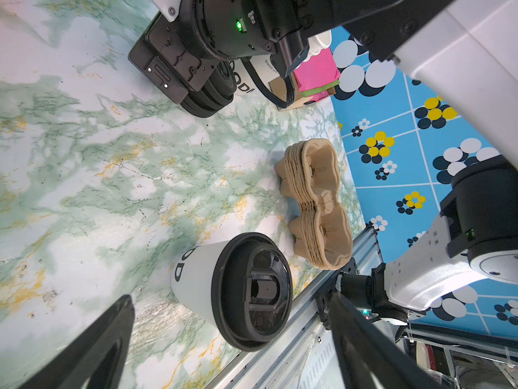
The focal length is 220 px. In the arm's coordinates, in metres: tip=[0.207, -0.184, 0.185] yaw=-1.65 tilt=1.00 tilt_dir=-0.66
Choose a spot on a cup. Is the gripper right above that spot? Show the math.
Cup: pixel (242, 289)
Going straight down, the gripper lands at: (115, 278)
Offset right in the image ~ 0.054 m
Offset up in the image ~ -0.004 m
Image right, in the arm's axes = (cos(yaw), sin(yaw)) = (cos(-1.65), sin(-1.65)) = (-0.079, -0.997)
Image up, in the arm's axes = (-sin(yaw), cos(yaw)) = (0.997, -0.079)
Move = offset right * image right + offset up * image up = 0.054 * (-0.079, -0.997) + (-0.004) * (0.997, -0.079) = (-0.008, -0.054) m
Goal = tip + move = (0.207, -0.184) + (-0.008, -0.054) = (0.199, -0.238) m
Distance to move = sqrt((-0.008)**2 + (-0.054)**2) = 0.055 m
Lined up (within 0.02 m)? 0.055 >= 0.02, so no
